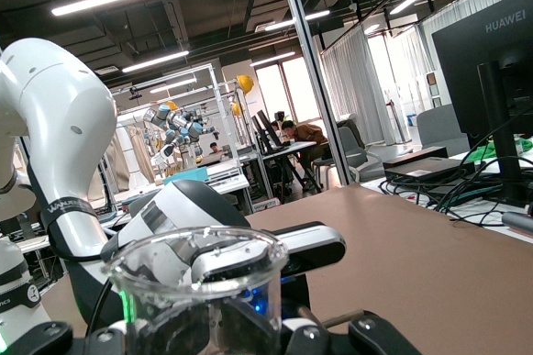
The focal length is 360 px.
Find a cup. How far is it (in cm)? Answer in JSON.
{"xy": [199, 287], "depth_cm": 10.1}
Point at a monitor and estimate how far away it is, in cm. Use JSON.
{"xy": [484, 50], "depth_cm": 86.4}
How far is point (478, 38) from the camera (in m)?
0.873
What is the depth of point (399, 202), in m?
1.030
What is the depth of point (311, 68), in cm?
138.5
